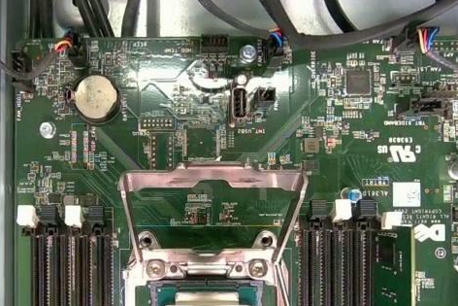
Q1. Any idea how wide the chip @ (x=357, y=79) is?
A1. My estimate is 1.1 cm.

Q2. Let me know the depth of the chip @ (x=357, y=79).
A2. About 17.9 cm.

